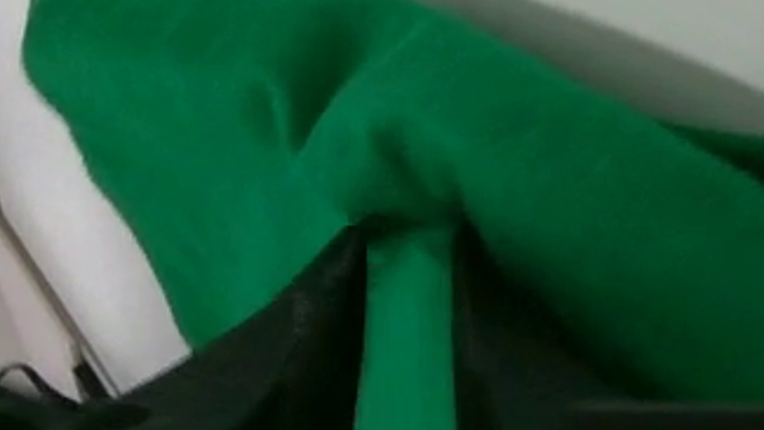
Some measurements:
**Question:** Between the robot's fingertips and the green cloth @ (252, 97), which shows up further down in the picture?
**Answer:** the robot's fingertips

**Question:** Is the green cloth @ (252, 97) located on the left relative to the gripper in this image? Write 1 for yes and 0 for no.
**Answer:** 1

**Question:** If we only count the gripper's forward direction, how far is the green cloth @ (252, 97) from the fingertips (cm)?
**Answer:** 2.7

